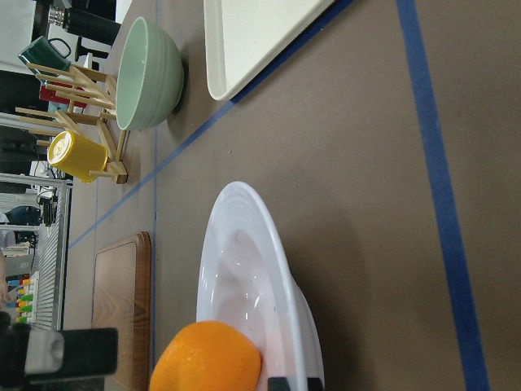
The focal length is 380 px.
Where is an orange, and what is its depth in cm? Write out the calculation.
Position in the image: (210, 356)
Endpoints: (161, 355), (260, 355)
Size in the image = 260 - 161 = 99 px
Actual size ≈ 6.2 cm
Depth = focal length × actual size / size in the image = 380 × 6.2 / 99 = 23.8 cm
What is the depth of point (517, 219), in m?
0.145
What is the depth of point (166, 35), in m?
0.430
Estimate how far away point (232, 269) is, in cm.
27.6
